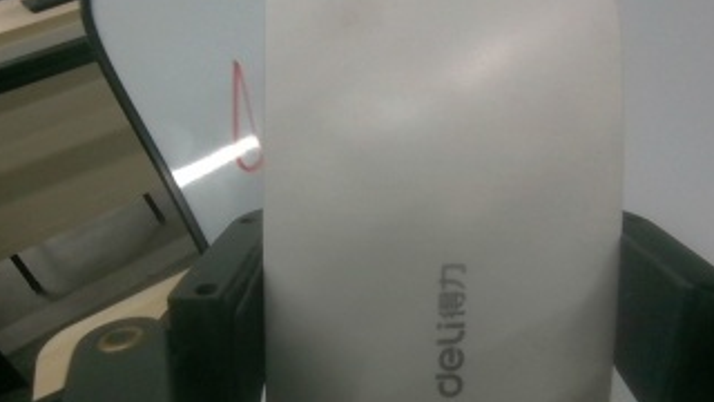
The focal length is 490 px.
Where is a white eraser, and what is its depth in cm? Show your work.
Pixel: (440, 217)
Opposite edges: (266, 207), (621, 207)
Size in the image = 621 - 266 = 355 px
Actual size ≈ 6.0 cm
Distance = focal length * actual size / size in the image = 490 * 6.0 / 355 = 8.3 cm
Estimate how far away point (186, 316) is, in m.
0.068
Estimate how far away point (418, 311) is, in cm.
8.0
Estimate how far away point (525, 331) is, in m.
0.081
